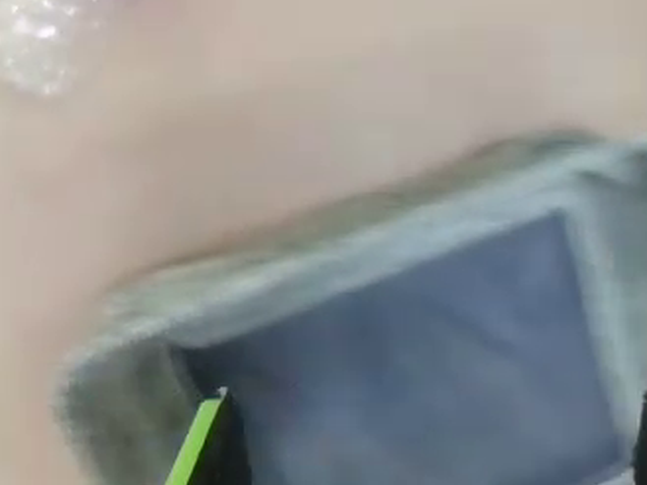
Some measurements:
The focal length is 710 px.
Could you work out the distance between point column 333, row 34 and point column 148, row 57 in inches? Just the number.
3.5
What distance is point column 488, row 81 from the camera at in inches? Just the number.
13.3
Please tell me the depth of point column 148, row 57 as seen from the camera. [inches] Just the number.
12.8
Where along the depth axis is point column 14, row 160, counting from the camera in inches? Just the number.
12.8
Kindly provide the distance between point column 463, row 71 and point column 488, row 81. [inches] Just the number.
0.5
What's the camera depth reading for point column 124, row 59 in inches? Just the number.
12.7
